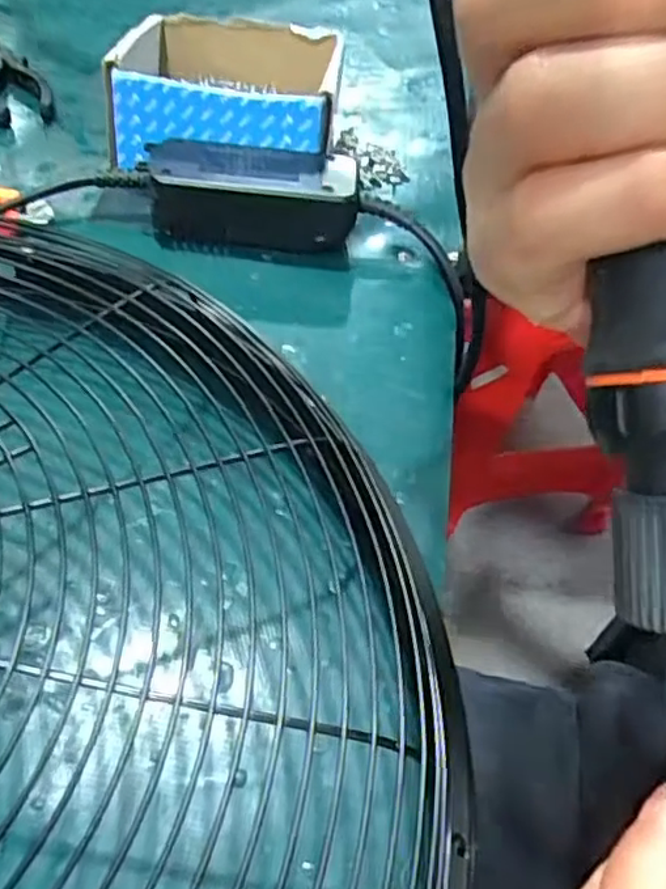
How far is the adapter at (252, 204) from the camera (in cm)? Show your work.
Edges: (149, 188), (359, 207)
Physical size ≈ 12.3 cm
Size in pixels = √((359 − 149)² + (207 − 188)²) = 211 px
Focal length ≈ 730 px
Distance = focal length × physical size ÷ size in pixels = 730 × 12.3 ÷ 211 = 42.6 cm
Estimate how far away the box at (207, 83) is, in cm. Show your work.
Edges: (104, 88), (342, 68)
Physical size ≈ 15.7 cm
Size in pixels = √((342 − 104)² + (88 − 68)²) = 239 px
Distance = focal length × physical size ÷ size in pixels = 730 × 15.7 ÷ 239 = 48.0 cm
